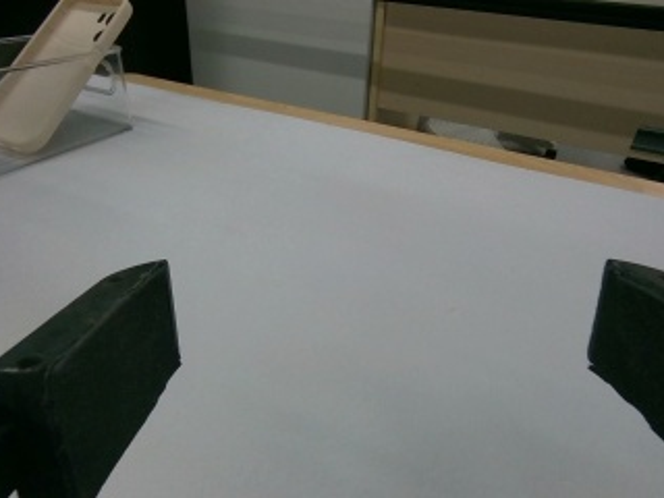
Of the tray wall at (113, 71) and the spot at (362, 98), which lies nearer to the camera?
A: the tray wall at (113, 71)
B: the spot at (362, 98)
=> A
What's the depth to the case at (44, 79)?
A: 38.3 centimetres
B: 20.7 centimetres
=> A
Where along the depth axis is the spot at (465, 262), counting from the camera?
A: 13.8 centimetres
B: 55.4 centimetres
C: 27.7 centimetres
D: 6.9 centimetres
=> C
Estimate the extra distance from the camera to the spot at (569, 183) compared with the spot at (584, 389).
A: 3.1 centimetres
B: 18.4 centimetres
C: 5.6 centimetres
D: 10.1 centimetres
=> B
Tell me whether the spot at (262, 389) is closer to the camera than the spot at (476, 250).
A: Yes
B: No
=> A
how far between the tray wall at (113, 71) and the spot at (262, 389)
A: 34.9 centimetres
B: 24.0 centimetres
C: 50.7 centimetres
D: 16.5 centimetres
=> A
